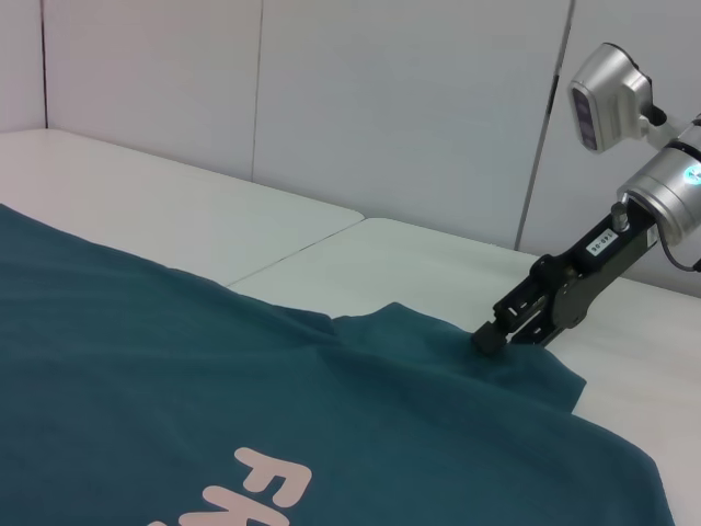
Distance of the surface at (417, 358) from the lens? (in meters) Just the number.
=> 0.515
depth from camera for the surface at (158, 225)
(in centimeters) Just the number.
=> 73.7
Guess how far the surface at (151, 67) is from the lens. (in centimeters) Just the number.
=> 97.9
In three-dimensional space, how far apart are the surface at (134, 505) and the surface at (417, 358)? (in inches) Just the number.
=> 9.7
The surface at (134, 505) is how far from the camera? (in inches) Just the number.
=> 13.2
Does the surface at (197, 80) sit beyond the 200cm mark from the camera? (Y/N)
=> N
